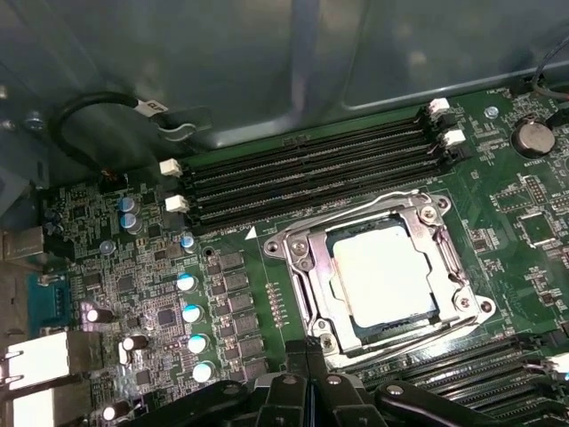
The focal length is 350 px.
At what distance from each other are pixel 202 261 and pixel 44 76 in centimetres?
10.1

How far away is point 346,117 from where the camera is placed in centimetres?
20.4

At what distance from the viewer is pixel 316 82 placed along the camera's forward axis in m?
0.17

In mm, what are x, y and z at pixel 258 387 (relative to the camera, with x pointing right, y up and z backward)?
(-8, -54, -111)

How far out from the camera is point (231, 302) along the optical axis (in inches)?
6.51

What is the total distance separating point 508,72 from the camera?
0.21m

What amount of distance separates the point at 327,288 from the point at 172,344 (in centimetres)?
7.8

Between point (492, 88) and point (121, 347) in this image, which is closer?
point (121, 347)

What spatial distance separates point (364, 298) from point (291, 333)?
0.04 metres

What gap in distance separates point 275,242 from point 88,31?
116 millimetres

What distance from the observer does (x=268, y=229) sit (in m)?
0.18

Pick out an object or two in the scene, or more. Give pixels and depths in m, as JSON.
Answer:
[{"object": "cpu", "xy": [384, 271], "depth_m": 0.170}]

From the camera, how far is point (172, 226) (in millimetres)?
166

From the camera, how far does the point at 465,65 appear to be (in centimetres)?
18.8

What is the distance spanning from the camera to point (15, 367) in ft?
0.44

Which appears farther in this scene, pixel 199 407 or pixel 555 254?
pixel 555 254

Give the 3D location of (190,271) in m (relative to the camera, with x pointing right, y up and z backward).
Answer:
(-0.046, -0.027, -0.177)

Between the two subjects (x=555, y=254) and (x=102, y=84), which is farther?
(x=555, y=254)
